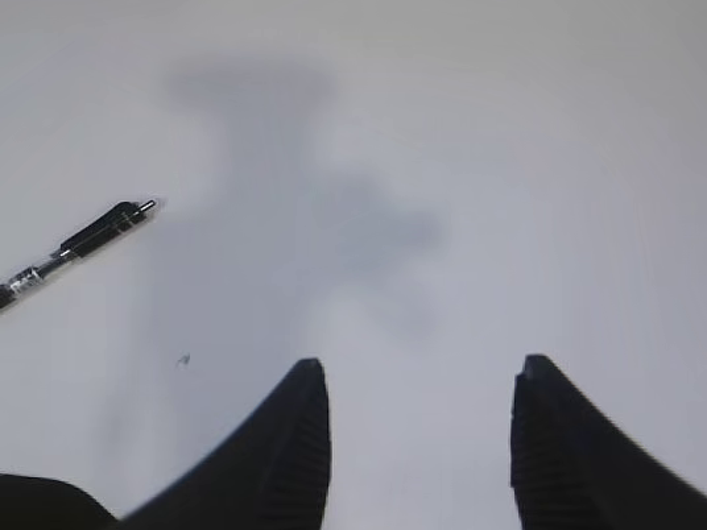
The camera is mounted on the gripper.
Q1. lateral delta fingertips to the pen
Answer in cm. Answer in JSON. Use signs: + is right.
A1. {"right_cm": -16.8}

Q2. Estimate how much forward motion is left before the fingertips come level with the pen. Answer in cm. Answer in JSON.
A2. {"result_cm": 26.3}

